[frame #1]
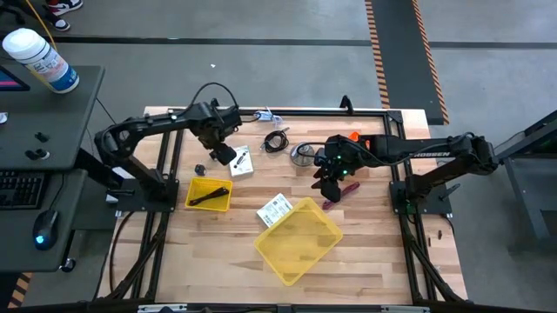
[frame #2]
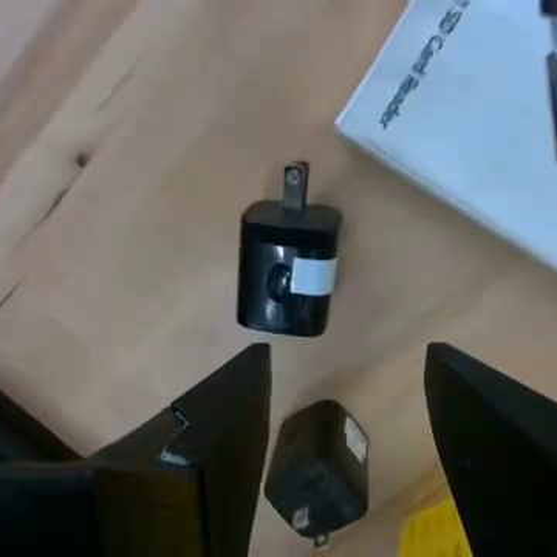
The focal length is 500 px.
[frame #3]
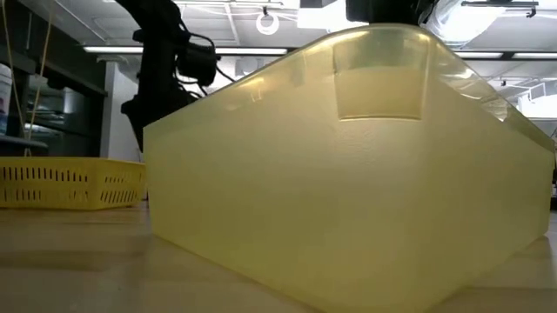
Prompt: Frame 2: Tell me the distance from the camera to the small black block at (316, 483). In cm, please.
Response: 18.2 centimeters

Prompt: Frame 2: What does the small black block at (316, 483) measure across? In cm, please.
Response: 4.8 centimeters

